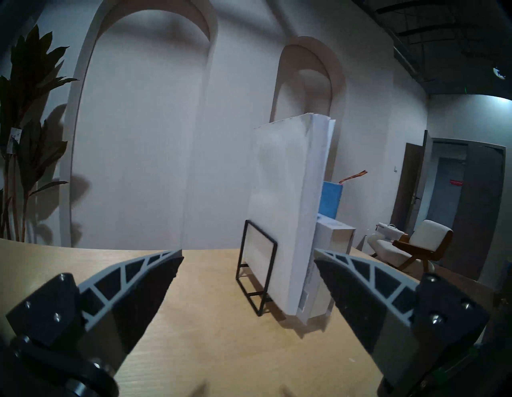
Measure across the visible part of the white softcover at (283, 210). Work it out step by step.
Physical size ~ 28.5 cm
Endpoints: (275, 303), (293, 117)
Size in the image = sqrt((293 - 275)**2 + (303 - 117)**2) = 187 px
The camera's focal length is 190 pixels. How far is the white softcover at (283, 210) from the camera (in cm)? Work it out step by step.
Distance from the camera = focal length * physical size / size in the image = 190 * 28.5 / 187 = 29.0 cm
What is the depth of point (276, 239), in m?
0.30
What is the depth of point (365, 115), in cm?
191.6
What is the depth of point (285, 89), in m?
1.67
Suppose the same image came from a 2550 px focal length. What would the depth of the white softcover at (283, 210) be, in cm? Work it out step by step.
Distance from the camera = focal length * physical size / size in the image = 2550 * 28.5 / 187 = 388.6 cm
